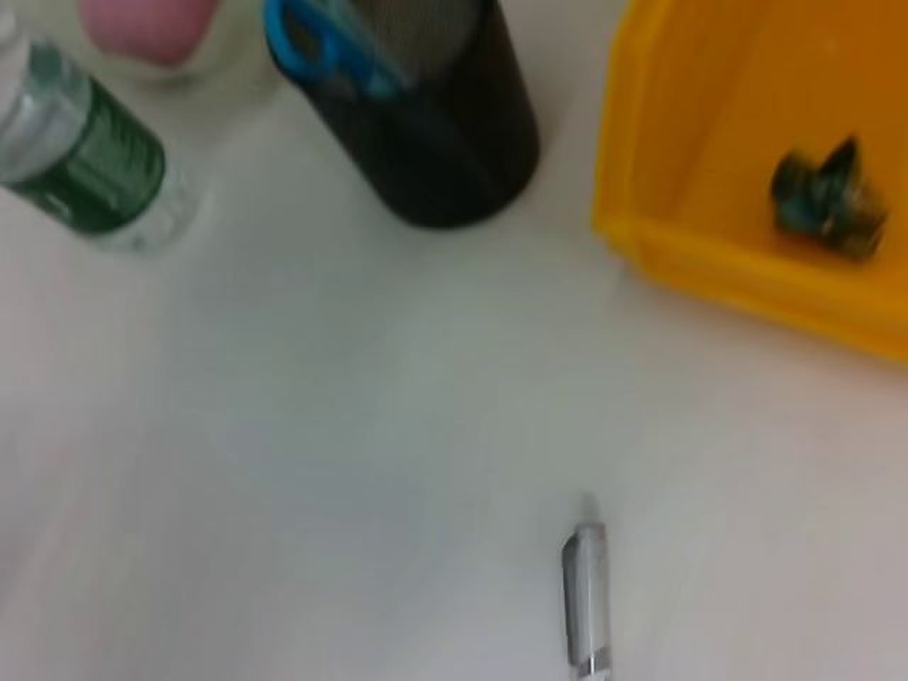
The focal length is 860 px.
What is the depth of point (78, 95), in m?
0.33
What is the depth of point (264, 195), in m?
0.41
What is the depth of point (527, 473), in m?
0.33
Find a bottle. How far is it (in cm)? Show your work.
Location: (80, 156)
Endpoints: (22, 197), (111, 96)
Apparent size = √((111 − 22)² + (197 − 96)²) = 135 px
Physical size ≈ 5.5 cm
Depth = focal length × physical size ÷ apparent size = 860 × 5.5 ÷ 135 = 35.0 cm
